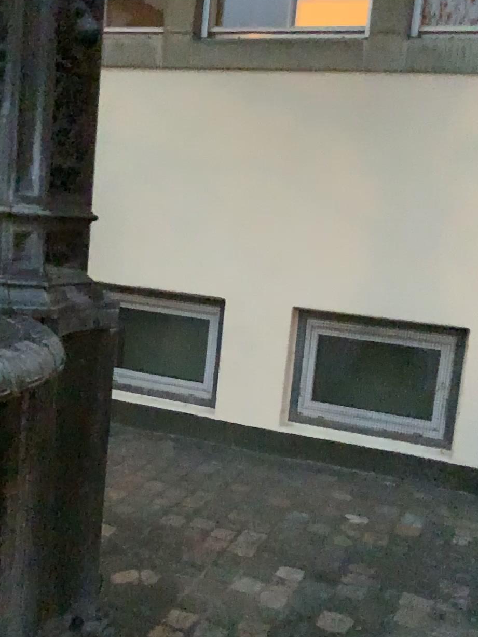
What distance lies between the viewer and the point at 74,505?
1.53 meters

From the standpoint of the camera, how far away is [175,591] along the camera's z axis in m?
2.49

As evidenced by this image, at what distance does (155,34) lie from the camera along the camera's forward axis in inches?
153

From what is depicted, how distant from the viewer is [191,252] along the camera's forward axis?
12.8 feet

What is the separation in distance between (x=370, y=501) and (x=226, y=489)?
578 mm

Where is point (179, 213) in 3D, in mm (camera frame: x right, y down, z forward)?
(-280, -493, 3885)

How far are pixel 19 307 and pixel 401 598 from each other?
1759mm

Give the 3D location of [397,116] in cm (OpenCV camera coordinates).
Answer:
(66, -85, 354)

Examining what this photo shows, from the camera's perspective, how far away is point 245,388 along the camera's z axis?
3871 millimetres

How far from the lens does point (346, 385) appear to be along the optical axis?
3.83m

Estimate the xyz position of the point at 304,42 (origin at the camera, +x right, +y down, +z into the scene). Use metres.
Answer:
(0.28, -1.20, 3.64)

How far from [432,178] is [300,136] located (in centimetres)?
61

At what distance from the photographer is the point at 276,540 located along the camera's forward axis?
2893 millimetres

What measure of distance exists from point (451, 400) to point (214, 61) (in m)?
1.84

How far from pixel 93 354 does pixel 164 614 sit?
115 centimetres

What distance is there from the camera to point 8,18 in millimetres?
1296

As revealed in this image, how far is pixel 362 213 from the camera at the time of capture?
362 cm

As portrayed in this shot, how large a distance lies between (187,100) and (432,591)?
2379 mm
